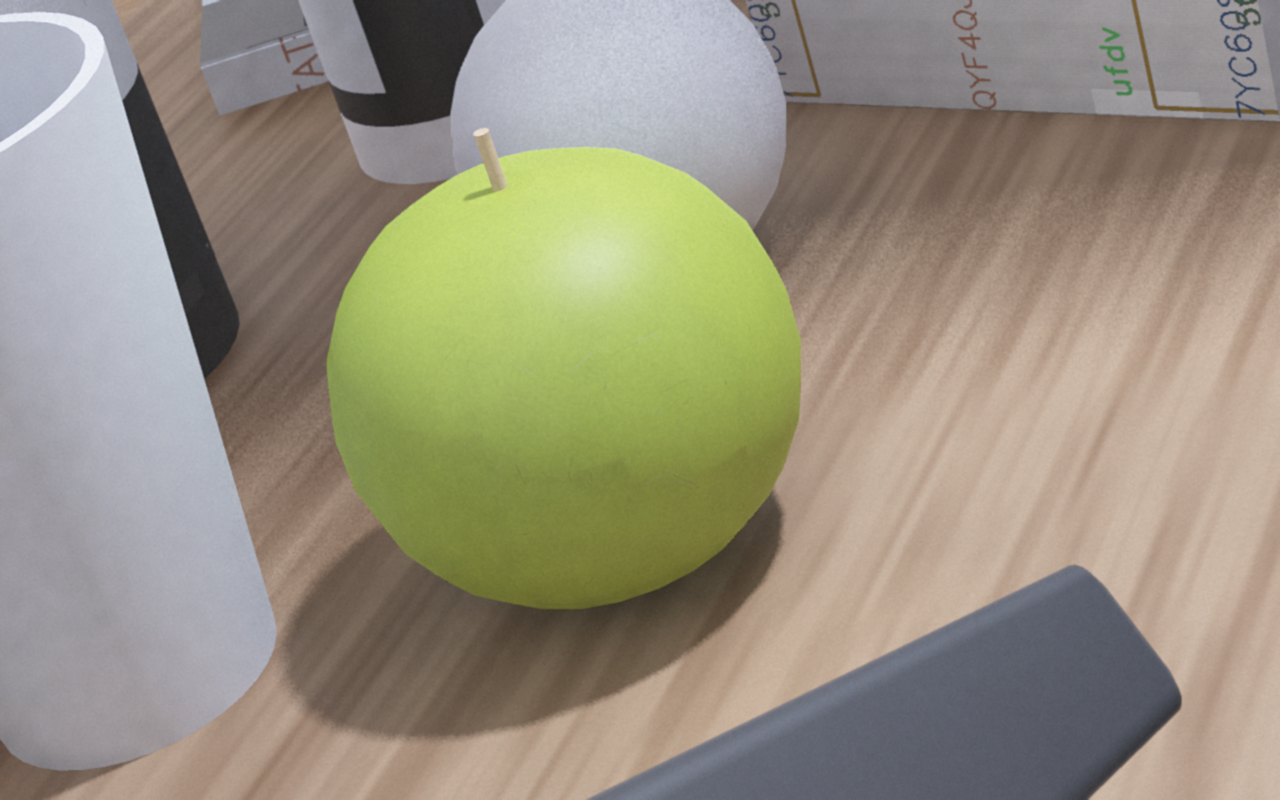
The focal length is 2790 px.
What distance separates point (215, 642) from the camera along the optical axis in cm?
47.1

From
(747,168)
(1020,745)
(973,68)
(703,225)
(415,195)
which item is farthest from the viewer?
(415,195)

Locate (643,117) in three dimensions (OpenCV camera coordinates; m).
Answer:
(0.001, -0.053, 0.520)

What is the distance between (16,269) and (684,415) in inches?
4.10

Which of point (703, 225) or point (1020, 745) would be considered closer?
point (1020, 745)

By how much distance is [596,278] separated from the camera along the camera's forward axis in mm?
430

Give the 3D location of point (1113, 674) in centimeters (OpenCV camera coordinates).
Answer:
(4.3, 2.5, 25.1)

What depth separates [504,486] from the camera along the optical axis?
0.431 m

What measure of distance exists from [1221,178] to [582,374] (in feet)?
0.552

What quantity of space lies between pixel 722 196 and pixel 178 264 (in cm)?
12.2

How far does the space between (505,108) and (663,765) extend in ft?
1.037

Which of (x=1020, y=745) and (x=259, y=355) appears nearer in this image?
(x=1020, y=745)

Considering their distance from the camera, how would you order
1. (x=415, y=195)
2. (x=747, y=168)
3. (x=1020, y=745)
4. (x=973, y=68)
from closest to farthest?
(x=1020, y=745) < (x=747, y=168) < (x=973, y=68) < (x=415, y=195)

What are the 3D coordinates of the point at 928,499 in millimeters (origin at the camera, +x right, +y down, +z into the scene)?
(49, 17, 471)

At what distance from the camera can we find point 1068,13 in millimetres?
563

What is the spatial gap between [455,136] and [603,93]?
0.038 m

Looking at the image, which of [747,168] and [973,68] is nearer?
[747,168]

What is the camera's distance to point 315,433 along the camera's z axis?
55.2cm

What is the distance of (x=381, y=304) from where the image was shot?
17.40 inches

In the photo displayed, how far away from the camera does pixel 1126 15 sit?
555 mm

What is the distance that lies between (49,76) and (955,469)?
0.547 ft

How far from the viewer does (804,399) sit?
510 mm

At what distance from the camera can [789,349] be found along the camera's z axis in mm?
452
